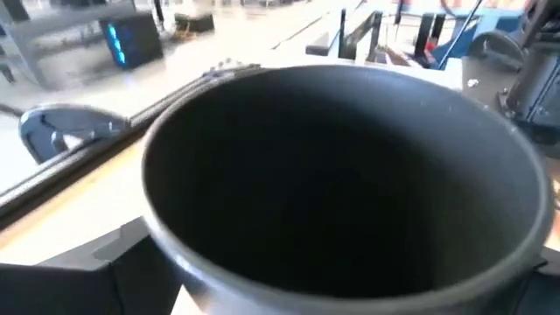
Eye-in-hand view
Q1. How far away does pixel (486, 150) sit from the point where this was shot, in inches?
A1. Close to 2.8 in.

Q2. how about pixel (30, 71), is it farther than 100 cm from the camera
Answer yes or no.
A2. yes

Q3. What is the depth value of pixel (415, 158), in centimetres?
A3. Depth: 9.3 cm.

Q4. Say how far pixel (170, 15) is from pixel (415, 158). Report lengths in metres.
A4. Around 3.971 m, point to point.

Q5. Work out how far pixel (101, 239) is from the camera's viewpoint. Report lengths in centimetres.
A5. Estimated at 6.8 cm.

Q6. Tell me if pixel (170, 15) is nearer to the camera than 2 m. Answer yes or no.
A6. no

